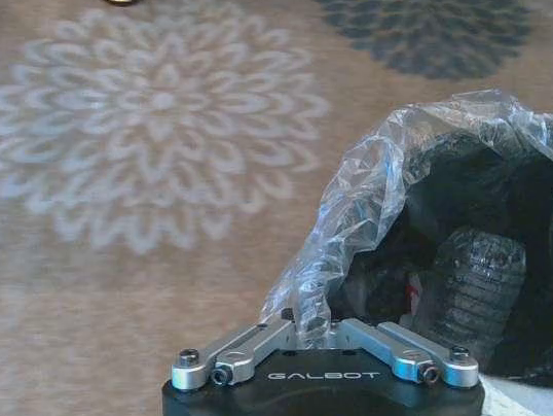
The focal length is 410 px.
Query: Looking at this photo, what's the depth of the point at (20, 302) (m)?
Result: about 0.434 m
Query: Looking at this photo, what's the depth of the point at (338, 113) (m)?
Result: about 0.576 m
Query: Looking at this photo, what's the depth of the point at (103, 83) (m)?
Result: about 0.576 m
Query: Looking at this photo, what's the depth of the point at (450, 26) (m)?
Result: about 0.676 m
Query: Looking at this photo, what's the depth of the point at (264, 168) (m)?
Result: about 0.528 m
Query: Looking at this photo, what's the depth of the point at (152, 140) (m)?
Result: about 0.538 m
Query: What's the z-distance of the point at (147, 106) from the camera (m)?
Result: about 0.563 m
